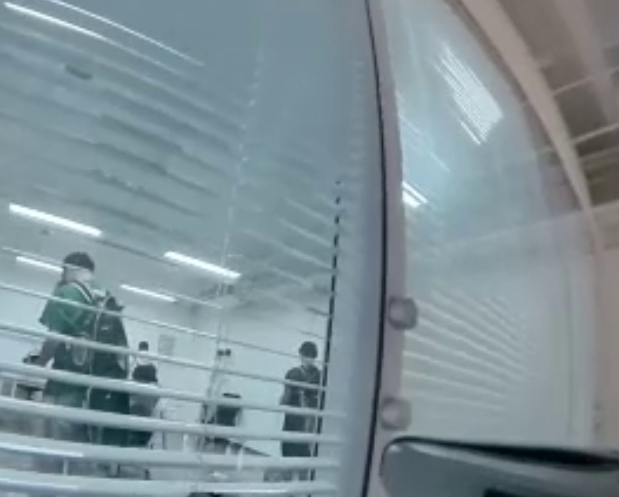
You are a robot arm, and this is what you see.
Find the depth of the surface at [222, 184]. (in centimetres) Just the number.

27.5

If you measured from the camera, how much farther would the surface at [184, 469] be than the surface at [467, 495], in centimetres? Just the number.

10.5

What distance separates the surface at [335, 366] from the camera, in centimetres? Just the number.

30.5

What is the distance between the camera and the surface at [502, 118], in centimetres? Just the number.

100.6

